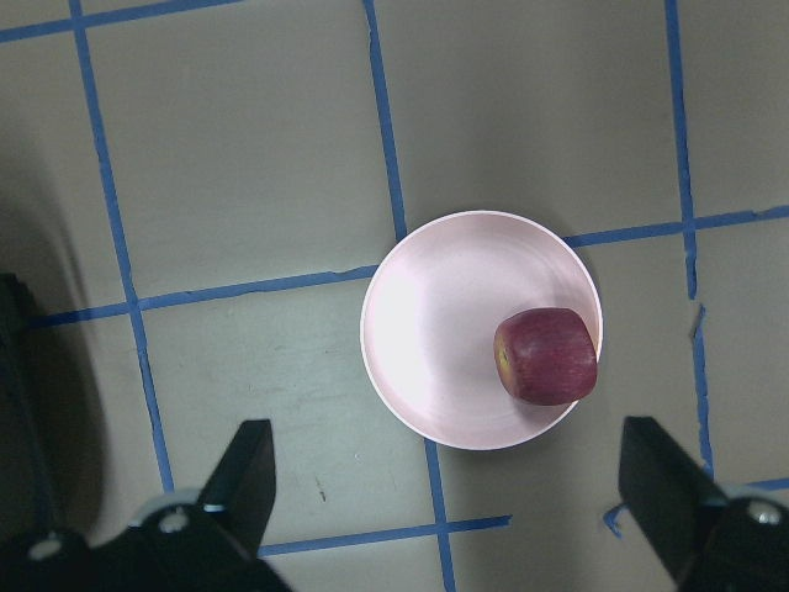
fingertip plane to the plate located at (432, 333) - 328 millimeters
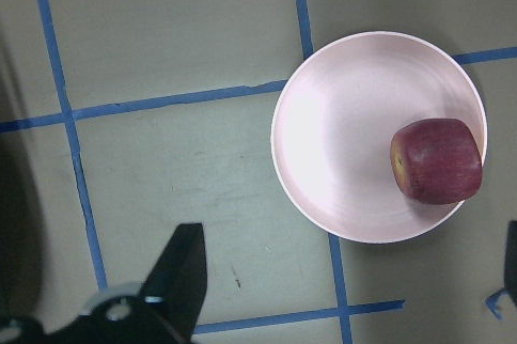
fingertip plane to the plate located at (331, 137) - 316 millimeters
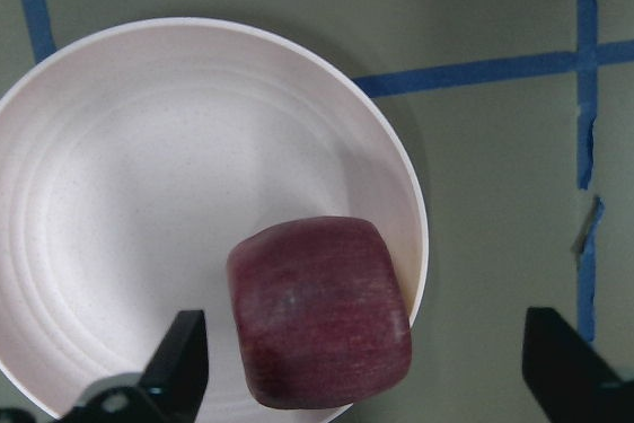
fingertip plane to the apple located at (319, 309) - 21 millimeters
